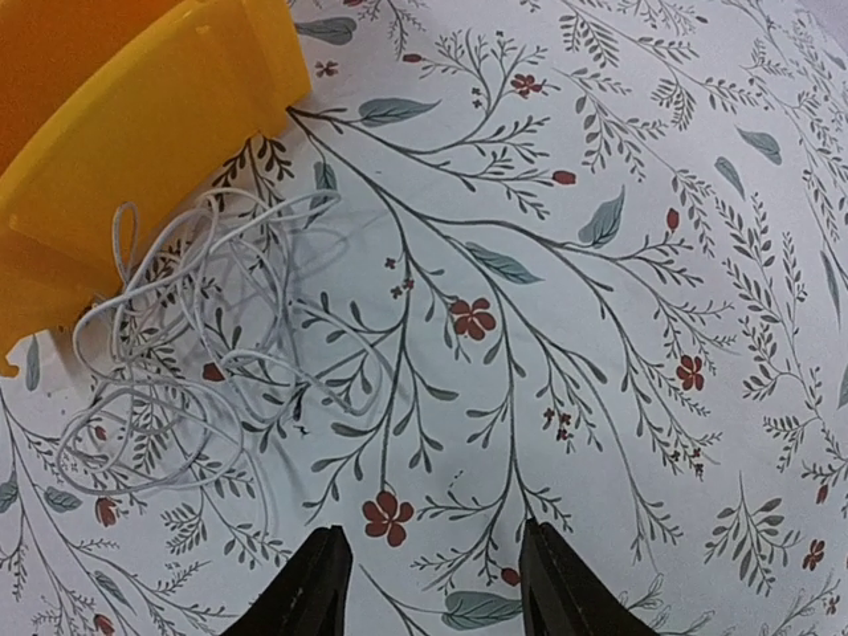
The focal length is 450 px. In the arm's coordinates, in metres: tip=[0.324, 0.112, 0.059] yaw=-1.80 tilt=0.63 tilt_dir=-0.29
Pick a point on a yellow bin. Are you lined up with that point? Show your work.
Yellow bin: at (210, 78)
Where the gripper would land if it went straight down: (424, 498)
Error right in the picture ≈ -0.065 m
Error up in the picture ≈ 0.130 m
Picture right, in the arm's axes = (cos(yaw), sin(yaw)) = (cos(-1.80), sin(-1.80)) = (-0.227, -0.974)
Picture up, in the arm's axes = (-sin(yaw), cos(yaw)) = (0.974, -0.227)
Move = error right * picture right + error up * picture up = -0.065 * (-0.227, -0.974) + 0.130 * (0.974, -0.227) = (0.141, 0.034) m
Goal = tip + move = (0.324, 0.112) + (0.141, 0.034) = (0.465, 0.146) m
Distance to move = sqrt(0.141^2 + 0.034^2) = 0.145 m
Lined up (within 0.02 m)? 0.145 >= 0.02, so no
